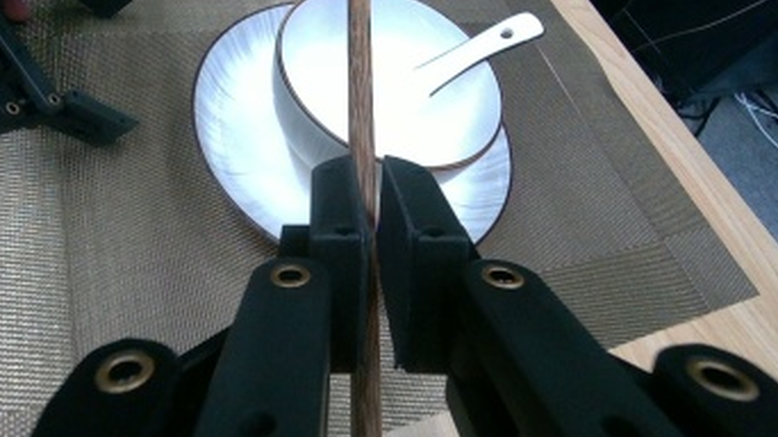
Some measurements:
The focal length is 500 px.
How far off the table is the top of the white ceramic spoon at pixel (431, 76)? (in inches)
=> Its top is 3.6 inches up.
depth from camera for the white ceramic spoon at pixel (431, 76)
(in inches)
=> Around 10.2 inches.
